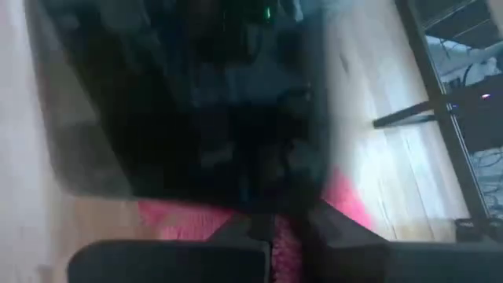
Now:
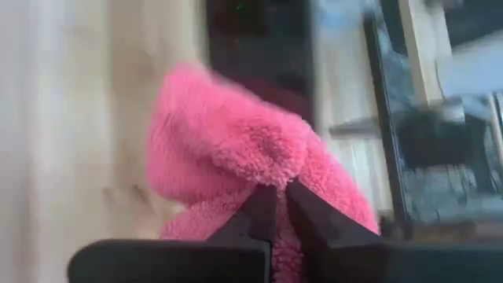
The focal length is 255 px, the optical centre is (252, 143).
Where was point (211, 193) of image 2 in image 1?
moved
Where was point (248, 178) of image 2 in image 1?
moved
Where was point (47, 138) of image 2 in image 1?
out of view
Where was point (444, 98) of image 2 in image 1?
out of view
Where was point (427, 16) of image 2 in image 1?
out of view
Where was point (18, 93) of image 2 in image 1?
out of view
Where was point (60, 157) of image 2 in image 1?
out of view
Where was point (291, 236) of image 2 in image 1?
on the gripper
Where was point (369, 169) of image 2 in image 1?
[426, 158]
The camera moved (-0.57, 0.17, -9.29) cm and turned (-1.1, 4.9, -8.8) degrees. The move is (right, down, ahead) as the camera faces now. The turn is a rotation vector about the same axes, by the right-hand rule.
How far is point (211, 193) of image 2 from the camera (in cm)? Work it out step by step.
In image 1: it moved, so can't triangulate
Depth by eye ≈ 9.1 cm
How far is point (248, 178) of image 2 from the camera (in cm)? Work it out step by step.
In image 1: it moved, so can't triangulate
Depth by eye ≈ 8.8 cm
